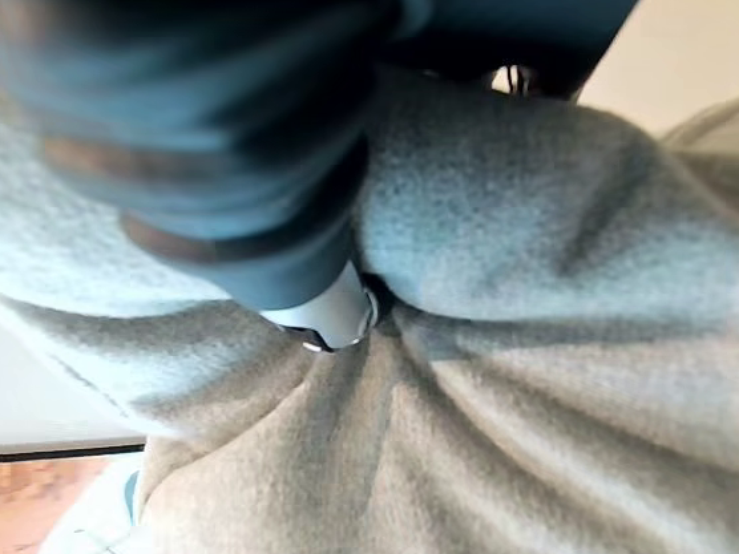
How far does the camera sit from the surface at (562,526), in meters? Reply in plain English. Seen from the camera, the surface at (562,526) lies at a depth of 0.093m.
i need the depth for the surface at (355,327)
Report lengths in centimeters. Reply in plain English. The estimated depth of the surface at (355,327) from the camera is 9.9cm.
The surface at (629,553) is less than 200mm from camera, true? yes
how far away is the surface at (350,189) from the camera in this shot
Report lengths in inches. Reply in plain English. The surface at (350,189) sits 2.8in from the camera.
